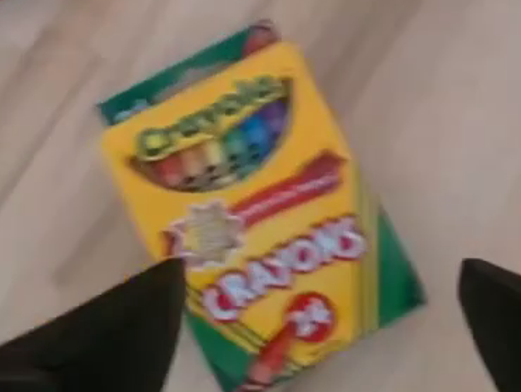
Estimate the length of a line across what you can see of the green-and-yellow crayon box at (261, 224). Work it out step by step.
Actual span ≈ 9.2 cm
Endpoints: (191, 88), (329, 353)
Span in pixels = sqrt((329 - 191)^2 + (353 - 88)^2) = 299 px
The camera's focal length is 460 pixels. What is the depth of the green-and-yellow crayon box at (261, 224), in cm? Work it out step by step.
Distance from the camera = focal length * actual span / span in pixels = 460 * 9.2 / 299 = 14.2 cm
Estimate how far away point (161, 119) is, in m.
0.144
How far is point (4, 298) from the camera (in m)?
0.171
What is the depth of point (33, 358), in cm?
6.3
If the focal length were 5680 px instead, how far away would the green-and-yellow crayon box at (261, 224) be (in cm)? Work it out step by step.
Distance from the camera = focal length * actual span / span in pixels = 5680 * 9.2 / 299 = 174.8 cm
